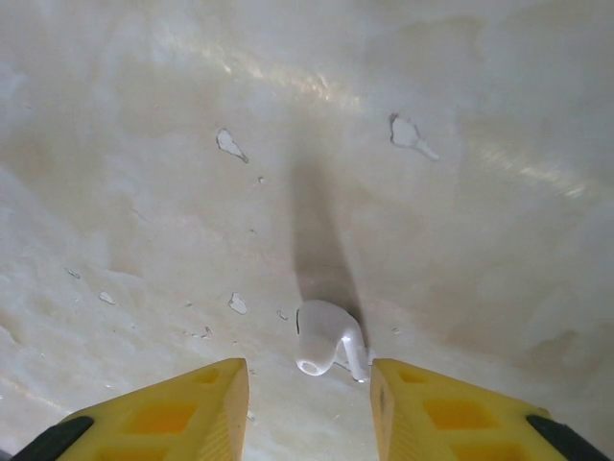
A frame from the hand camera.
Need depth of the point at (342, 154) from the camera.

4.2 inches

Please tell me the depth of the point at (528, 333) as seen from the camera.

4.4 inches

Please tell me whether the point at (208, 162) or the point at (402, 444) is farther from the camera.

the point at (208, 162)

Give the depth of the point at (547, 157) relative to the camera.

3.8 inches

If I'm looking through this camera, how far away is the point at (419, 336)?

4.7 inches

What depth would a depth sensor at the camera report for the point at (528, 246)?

4.1 inches

